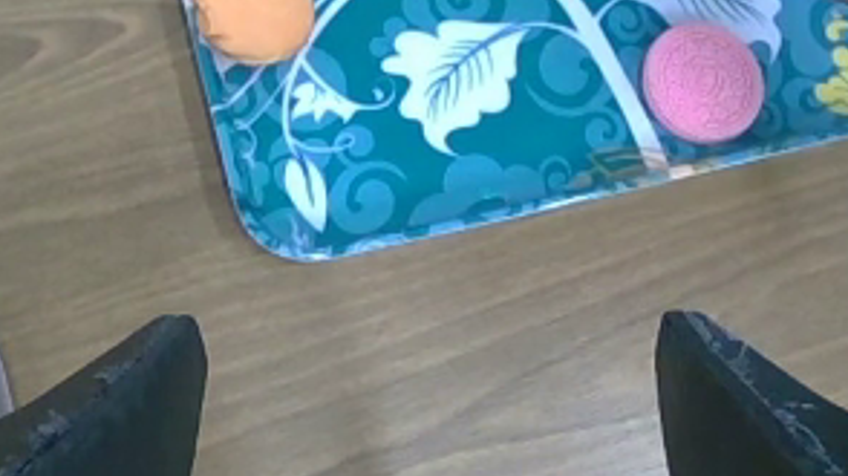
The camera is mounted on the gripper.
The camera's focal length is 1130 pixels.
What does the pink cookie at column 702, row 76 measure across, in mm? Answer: 43 mm or so.
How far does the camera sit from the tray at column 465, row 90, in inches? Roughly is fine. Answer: Its depth is about 15 in.
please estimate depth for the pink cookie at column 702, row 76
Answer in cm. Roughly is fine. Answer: Around 40 cm.
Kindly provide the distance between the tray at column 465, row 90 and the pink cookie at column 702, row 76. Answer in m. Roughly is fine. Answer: I get 0.08 m.
